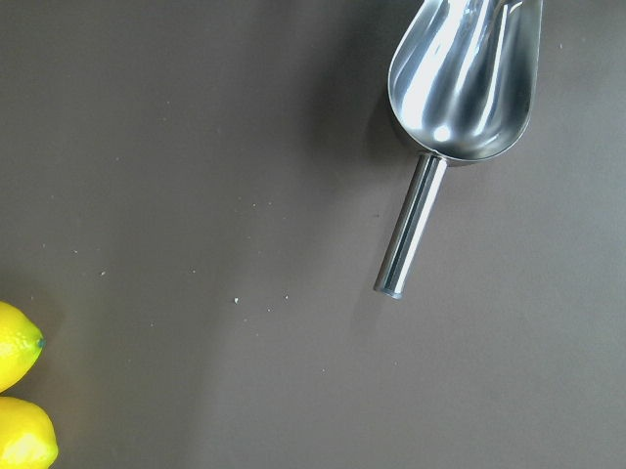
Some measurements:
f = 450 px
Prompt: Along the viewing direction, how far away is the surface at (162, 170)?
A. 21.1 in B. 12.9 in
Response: B

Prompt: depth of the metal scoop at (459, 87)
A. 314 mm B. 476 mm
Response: A

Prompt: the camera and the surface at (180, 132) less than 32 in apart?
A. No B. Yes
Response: B

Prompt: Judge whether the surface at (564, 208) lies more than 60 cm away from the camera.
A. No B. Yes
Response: A

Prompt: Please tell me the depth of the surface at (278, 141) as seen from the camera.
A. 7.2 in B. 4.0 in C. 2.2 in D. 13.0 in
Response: D

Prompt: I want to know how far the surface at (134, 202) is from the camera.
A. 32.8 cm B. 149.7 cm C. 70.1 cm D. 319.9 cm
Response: A

